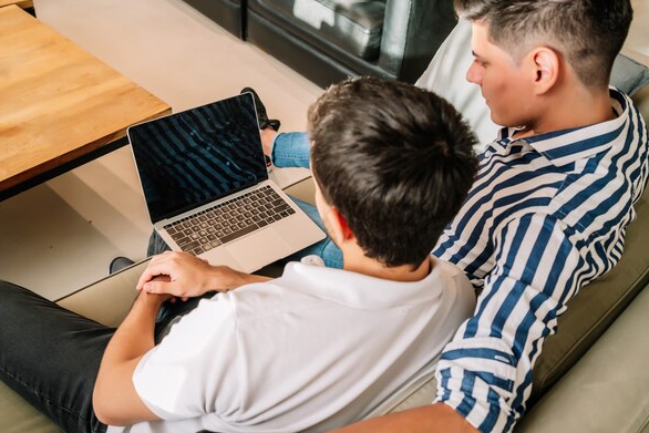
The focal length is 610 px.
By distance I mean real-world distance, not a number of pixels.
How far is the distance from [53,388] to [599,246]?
1.04 meters

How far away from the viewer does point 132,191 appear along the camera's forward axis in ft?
7.28

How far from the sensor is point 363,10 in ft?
8.04

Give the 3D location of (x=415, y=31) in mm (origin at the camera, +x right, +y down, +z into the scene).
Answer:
(346, -701, 2330)

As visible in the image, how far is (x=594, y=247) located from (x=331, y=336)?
545mm

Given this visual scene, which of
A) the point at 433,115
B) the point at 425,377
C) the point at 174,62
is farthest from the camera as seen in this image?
the point at 174,62

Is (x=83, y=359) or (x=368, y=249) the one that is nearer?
(x=368, y=249)

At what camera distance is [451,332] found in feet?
3.17

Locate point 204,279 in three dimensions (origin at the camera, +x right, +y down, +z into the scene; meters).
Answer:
(-0.23, 0.12, 1.19)

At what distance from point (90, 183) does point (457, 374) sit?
68.8 inches

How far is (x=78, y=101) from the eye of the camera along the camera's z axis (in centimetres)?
178

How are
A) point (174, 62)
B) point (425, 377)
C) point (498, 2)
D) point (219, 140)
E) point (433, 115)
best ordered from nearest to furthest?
point (433, 115), point (425, 377), point (498, 2), point (219, 140), point (174, 62)

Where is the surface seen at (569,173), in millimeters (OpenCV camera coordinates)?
(450, -79, 1129)

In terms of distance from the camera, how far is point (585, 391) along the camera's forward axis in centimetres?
90

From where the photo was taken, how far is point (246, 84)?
2765 millimetres

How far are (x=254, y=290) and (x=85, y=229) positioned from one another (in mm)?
1432

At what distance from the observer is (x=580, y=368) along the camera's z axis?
37.6 inches

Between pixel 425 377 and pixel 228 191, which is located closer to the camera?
pixel 425 377

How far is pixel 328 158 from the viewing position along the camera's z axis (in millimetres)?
790

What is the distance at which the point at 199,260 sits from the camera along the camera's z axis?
1219mm

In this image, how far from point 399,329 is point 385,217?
0.55 ft

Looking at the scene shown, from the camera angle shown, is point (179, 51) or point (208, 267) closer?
point (208, 267)

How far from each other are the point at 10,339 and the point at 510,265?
3.15 feet
